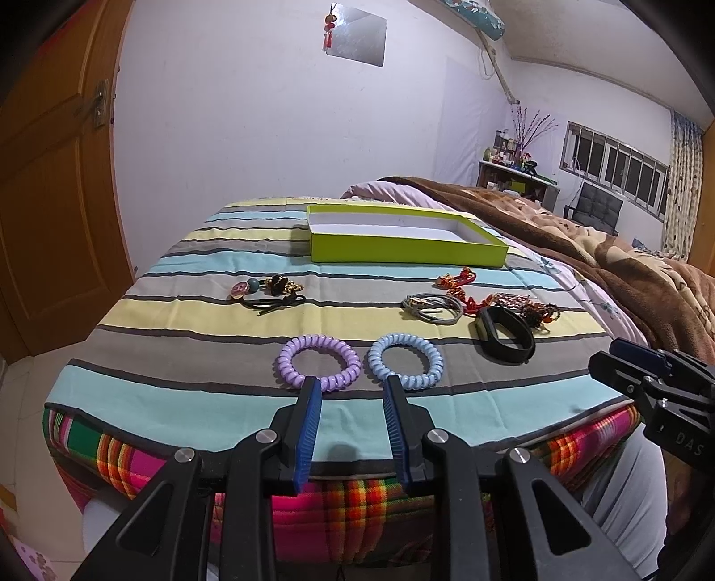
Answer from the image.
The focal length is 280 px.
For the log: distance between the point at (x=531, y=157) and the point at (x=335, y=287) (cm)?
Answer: 292.5
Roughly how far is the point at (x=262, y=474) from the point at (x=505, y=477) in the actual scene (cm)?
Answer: 7.0
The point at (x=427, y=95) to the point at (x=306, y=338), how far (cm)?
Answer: 206.3
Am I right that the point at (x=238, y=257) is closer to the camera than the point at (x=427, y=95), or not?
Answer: Yep.
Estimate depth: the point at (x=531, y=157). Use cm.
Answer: 200.5
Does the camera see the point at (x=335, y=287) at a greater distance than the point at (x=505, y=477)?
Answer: Yep.
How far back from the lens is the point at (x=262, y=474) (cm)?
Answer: 6.3
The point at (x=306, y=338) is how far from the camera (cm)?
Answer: 19.5
